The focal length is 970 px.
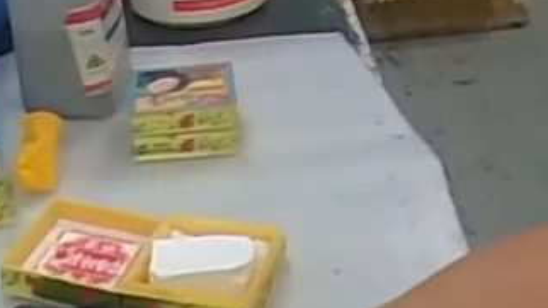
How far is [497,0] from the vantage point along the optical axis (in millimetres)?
2321

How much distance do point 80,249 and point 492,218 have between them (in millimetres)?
1458

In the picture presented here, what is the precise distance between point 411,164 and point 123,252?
0.474 ft

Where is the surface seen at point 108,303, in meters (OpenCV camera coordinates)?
(-0.066, 0.060, 0.387)

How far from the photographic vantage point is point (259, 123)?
524mm

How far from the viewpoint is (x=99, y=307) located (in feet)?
1.273

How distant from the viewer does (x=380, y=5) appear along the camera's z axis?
2393 millimetres

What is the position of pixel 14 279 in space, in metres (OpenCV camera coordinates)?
(-0.105, 0.051, 0.392)

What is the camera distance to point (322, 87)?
0.556 meters

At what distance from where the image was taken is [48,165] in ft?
1.534

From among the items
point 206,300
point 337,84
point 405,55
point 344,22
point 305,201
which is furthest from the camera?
point 405,55

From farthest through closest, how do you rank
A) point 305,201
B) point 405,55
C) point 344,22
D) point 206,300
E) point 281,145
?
point 405,55 > point 344,22 > point 281,145 > point 305,201 > point 206,300

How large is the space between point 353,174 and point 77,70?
0.532 feet

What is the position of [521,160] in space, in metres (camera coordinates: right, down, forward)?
(0.476, 0.013, 1.893)

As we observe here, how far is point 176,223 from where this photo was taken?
0.420 meters

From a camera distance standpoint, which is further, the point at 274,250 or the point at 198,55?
the point at 198,55

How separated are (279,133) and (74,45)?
117mm

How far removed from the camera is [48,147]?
474 mm

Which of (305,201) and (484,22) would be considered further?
(484,22)

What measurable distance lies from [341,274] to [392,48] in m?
1.894

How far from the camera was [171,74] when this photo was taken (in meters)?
0.513

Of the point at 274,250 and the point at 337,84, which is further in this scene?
the point at 337,84

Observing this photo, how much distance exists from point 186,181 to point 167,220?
52 mm
